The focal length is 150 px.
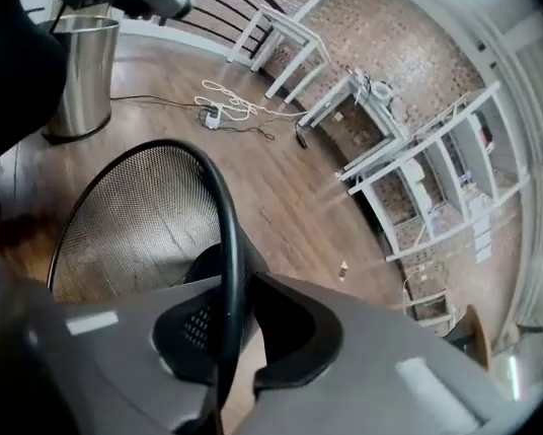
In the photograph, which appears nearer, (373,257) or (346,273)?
(346,273)

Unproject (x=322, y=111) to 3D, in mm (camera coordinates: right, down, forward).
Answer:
(674, -1315, 1631)

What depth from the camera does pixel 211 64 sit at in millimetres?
874

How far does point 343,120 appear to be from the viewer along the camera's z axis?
1.60m

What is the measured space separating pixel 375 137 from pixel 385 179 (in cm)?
54.1

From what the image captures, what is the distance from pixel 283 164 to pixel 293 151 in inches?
9.92

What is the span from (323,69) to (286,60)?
22.35 inches

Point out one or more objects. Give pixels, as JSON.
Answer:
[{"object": "mesh wall", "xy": [134, 220]}, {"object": "steel bin", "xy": [84, 75]}]

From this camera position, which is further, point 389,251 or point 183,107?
point 389,251

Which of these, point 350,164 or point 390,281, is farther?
point 350,164

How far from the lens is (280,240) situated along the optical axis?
0.56 metres

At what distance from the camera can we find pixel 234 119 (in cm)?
69.5

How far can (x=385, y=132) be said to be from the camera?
112.0 cm

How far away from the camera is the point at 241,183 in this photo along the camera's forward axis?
0.55 m

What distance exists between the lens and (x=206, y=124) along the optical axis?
0.53m

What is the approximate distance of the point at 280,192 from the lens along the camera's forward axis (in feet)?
2.23

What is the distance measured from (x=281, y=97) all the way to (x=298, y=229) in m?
1.77

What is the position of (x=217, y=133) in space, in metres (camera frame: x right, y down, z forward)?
(-0.229, -0.359, 0.570)
